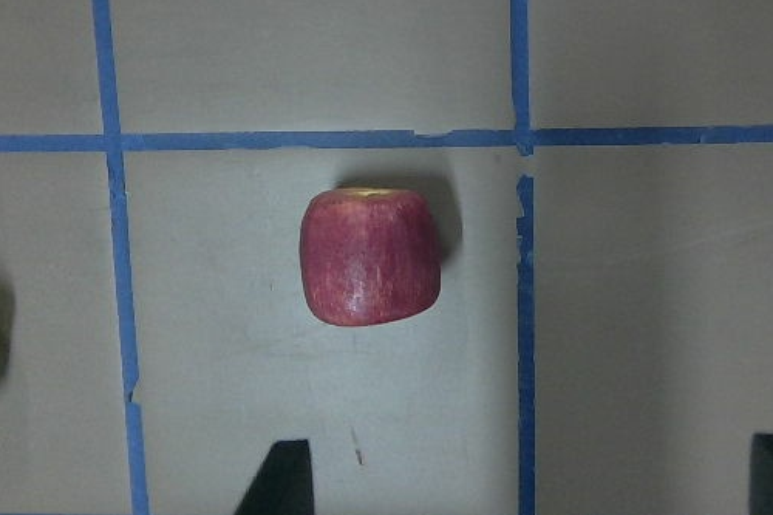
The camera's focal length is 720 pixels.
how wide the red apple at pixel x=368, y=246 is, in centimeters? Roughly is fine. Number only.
7

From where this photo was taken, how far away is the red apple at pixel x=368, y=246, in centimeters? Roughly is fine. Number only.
35

